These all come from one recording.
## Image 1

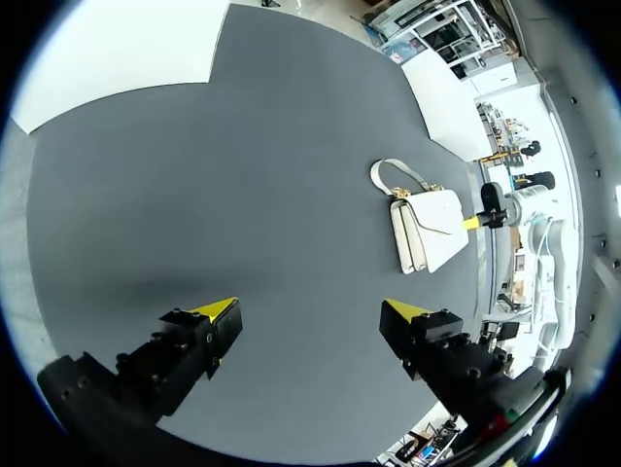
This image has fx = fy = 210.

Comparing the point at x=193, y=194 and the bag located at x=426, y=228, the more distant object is the bag located at x=426, y=228.
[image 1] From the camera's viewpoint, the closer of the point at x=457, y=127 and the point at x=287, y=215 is the point at x=287, y=215.
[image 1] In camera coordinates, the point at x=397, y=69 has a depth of 0.486 meters.
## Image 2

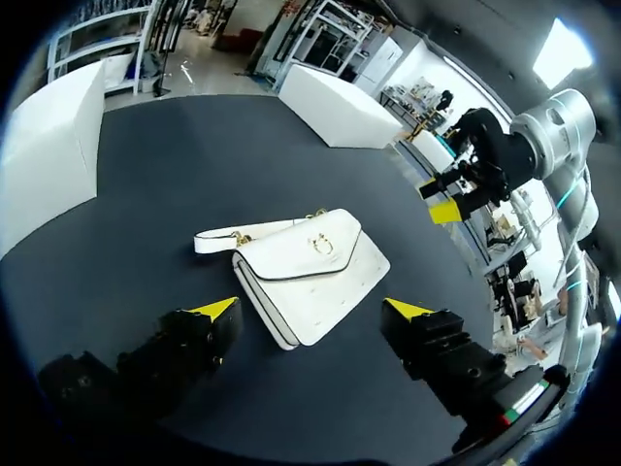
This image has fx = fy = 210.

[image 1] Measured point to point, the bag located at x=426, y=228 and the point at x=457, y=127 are 0.360 meters apart.
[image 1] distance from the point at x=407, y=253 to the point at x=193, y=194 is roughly 0.336 meters
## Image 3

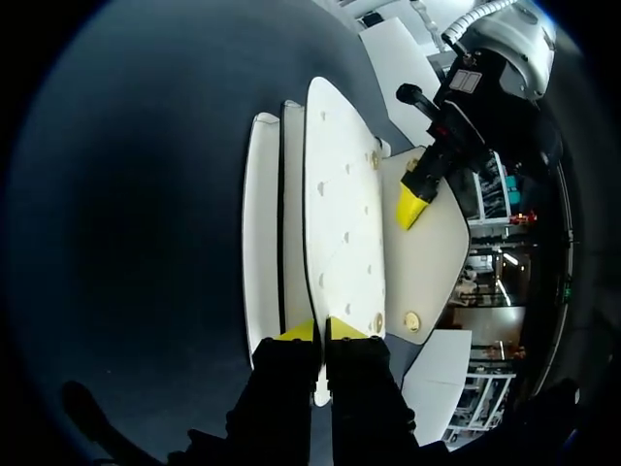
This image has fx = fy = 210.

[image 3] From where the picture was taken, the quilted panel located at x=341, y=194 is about 0.128 meters away.
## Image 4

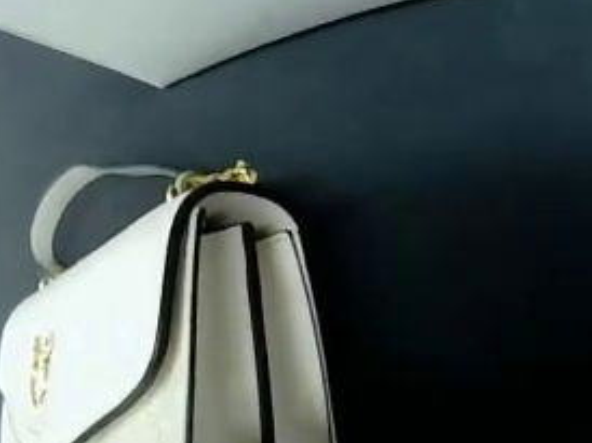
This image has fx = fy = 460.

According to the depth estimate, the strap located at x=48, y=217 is 0.295 meters from the camera.
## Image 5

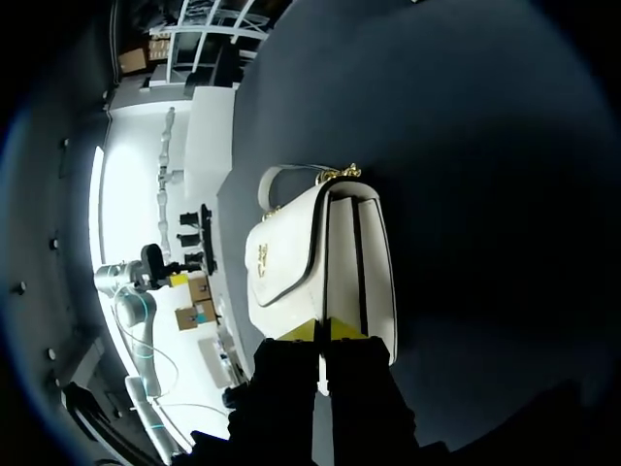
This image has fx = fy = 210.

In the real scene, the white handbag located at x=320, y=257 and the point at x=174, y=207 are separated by 2.943 meters, point to point.
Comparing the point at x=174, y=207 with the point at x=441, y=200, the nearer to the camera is the point at x=441, y=200.
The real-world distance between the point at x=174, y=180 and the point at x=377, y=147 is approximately 2.251 meters.
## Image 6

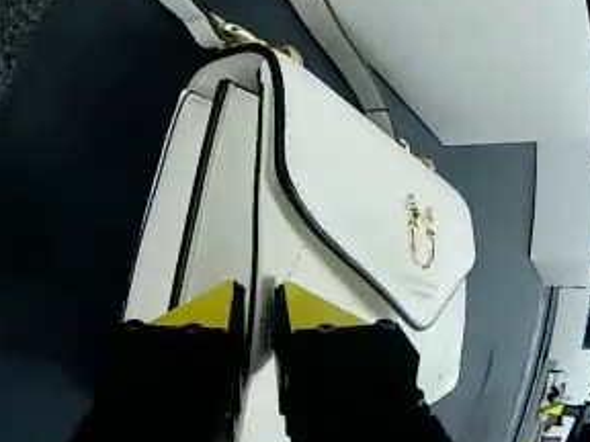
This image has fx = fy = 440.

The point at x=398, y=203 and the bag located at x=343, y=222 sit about 0.039 meters from each other.
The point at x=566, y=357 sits 1.607 meters from the camera.
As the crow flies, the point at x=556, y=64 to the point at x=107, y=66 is 0.228 meters.
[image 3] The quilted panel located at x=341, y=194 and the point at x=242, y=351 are 0.126 meters apart.
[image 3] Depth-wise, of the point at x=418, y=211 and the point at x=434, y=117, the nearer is the point at x=434, y=117.
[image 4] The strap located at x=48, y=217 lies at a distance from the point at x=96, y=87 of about 0.102 meters.
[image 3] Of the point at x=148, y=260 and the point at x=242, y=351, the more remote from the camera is the point at x=242, y=351.
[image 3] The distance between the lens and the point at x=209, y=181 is 0.113 meters.
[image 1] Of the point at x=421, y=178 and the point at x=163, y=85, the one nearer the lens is the point at x=163, y=85.
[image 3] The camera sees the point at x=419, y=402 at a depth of 0.322 meters.
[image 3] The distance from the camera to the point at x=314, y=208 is 0.105 meters.
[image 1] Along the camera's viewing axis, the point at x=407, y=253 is 0.329 meters out.
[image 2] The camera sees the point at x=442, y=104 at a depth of 3.757 meters.
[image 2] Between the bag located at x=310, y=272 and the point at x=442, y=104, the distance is 5.956 meters.
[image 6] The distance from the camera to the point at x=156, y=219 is 0.142 meters.
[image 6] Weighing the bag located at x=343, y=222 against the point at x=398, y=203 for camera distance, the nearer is the bag located at x=343, y=222.
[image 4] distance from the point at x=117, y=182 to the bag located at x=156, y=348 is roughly 0.169 meters
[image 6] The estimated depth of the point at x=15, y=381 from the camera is 0.123 meters.
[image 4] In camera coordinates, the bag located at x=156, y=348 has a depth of 0.123 meters.
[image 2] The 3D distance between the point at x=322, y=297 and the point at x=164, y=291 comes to 0.193 meters.
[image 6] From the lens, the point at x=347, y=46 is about 0.227 meters away.
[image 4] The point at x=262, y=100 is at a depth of 0.216 meters.
